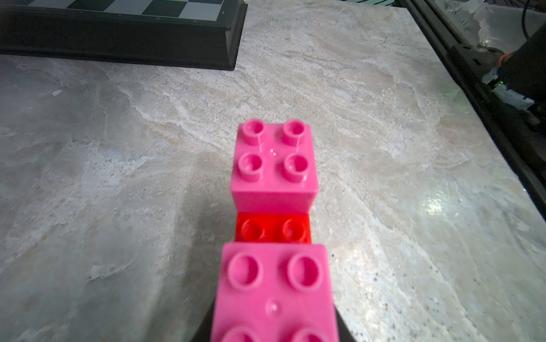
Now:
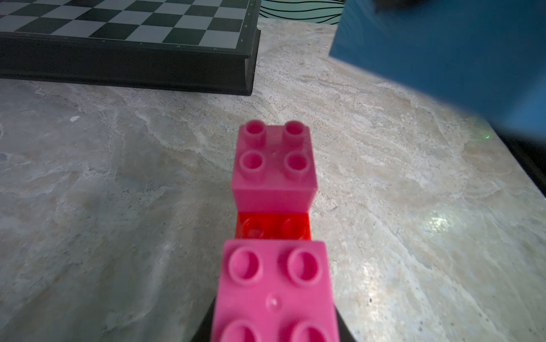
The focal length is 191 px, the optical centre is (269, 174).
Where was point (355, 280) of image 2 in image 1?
[320, 238]
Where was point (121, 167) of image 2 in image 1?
[103, 138]
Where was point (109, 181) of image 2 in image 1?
[92, 152]
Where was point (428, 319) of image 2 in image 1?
[383, 271]
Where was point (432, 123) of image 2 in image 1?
[412, 98]
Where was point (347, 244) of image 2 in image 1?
[316, 208]
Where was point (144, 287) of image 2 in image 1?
[125, 244]
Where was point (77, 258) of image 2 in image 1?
[63, 219]
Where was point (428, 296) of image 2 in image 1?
[385, 252]
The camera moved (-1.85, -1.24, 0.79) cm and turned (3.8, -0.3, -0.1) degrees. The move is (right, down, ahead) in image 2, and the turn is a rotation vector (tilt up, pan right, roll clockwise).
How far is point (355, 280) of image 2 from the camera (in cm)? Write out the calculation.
Match in image 1: (320, 238)
Lens distortion: small, but non-square pixels can throw off triangulation
Depth: about 12.0 cm
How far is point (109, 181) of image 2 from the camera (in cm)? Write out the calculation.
Match in image 1: (92, 152)
Lens distortion: small
Without the rotation = (92, 152) rotated by (-3.8, 0.3, 0.1) degrees = (95, 165)
Disparity in y = 165 - 181 = -16 px
Pixels from centre = 165 - 174 = -9 px
Depth = (focal length * move down - pixels from centre * move ahead) / disparity = (191 * (-1.24) - (-9) * 0.79) / (-16) = (-236.84 - (-7.11)) / (-16) = -229.73 / (-16) = 14.4 cm
